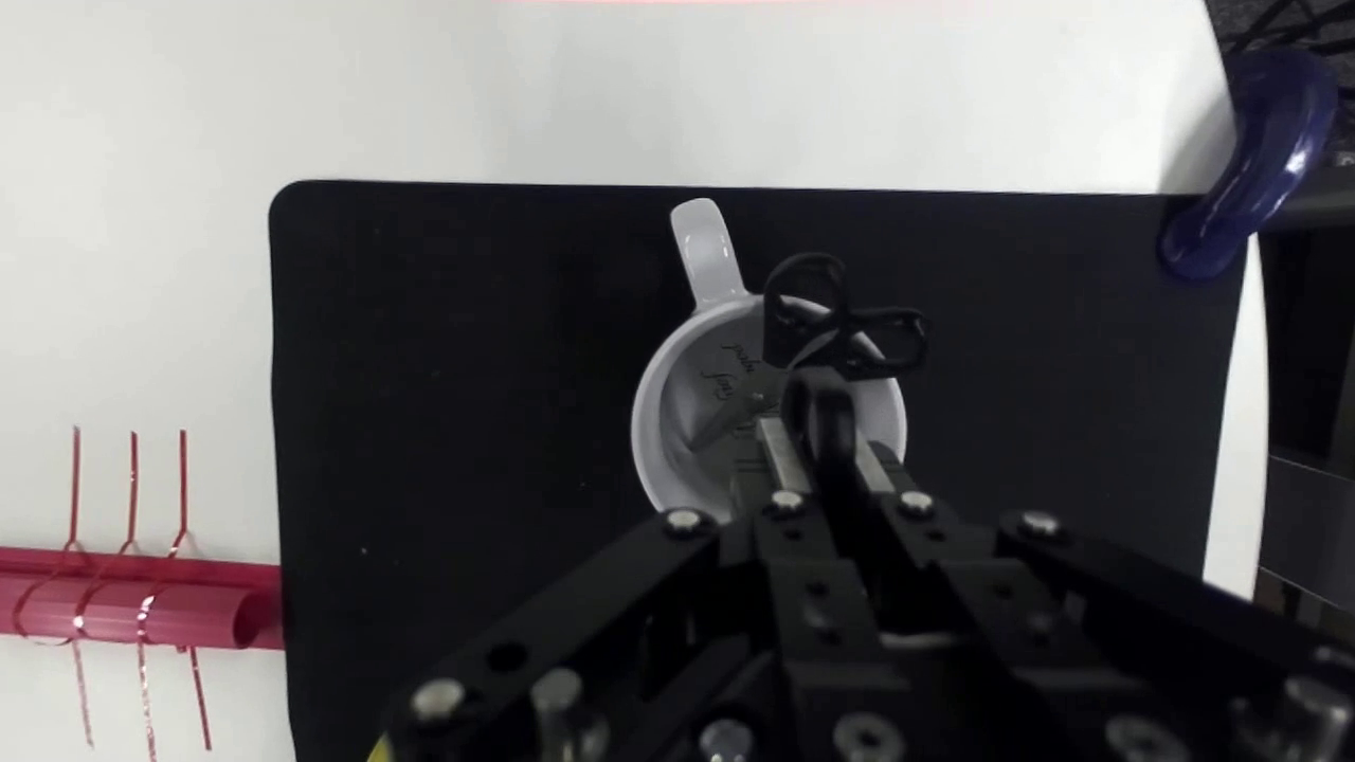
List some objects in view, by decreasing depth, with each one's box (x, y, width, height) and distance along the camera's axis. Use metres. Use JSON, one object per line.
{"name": "black mat", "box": [270, 182, 972, 580], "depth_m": 0.335}
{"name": "red tube", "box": [0, 575, 275, 74], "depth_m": 0.332}
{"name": "white mug", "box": [631, 199, 275, 323], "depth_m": 0.322}

